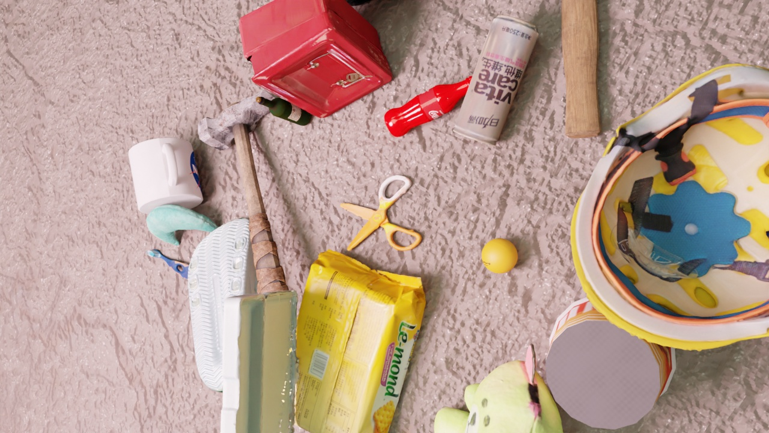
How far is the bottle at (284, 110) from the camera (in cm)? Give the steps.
Opposite edges: (256, 97), (310, 121)
Actual span across the view ~ 7.8 cm
Span in the image = sqrt((310 - 256)**2 + (121 - 97)**2) = 59 px
Focal length ~ 550 px
Distance from the camera = focal length * actual span / span in the image = 550 * 7.8 / 59 = 72.7 cm
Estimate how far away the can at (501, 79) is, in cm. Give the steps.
Opposite edges: (518, 18), (473, 139)
Actual span across the view ~ 14.5 cm
Span in the image = sqrt((518 - 473)**2 + (139 - 18)**2) = 129 px
Distance from the camera = focal length * actual span / span in the image = 550 * 14.5 / 129 = 61.8 cm
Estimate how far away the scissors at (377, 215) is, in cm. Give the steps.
Opposite edges: (351, 241), (421, 241)
Actual span across the view ~ 9.0 cm
Span in the image = 421 - 351 = 70 px
Distance from the camera = focal length * actual span / span in the image = 550 * 9.0 / 70 = 70.7 cm
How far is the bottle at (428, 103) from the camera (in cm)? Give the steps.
Opposite edges: (384, 123), (471, 78)
Actual span across the view ~ 11.9 cm
Span in the image = sqrt((471 - 384)**2 + (123 - 78)**2) = 98 px
Distance from the camera = focal length * actual span / span in the image = 550 * 11.9 / 98 = 66.8 cm
